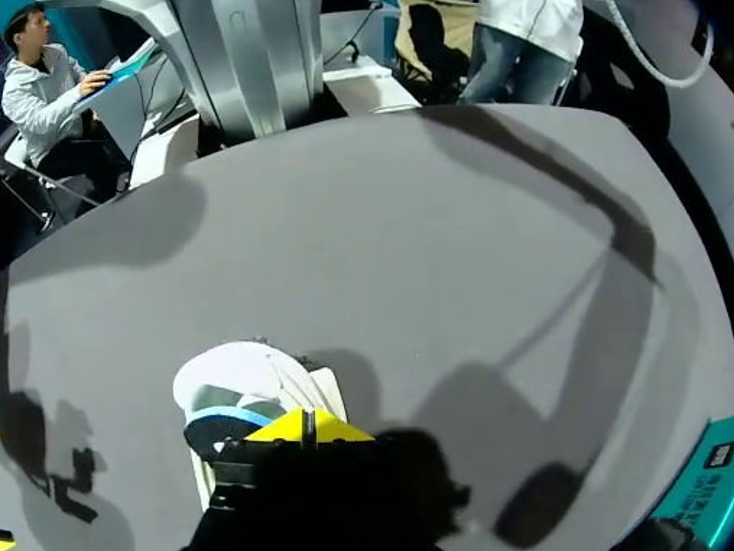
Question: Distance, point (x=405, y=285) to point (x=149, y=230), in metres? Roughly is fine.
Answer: 0.29

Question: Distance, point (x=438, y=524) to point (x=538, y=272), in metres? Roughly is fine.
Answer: 0.24

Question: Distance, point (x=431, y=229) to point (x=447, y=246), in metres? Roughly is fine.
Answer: 0.02

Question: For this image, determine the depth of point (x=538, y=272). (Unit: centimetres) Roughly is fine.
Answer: 28

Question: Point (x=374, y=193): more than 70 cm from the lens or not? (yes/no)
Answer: No

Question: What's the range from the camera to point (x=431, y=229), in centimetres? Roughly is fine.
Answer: 29

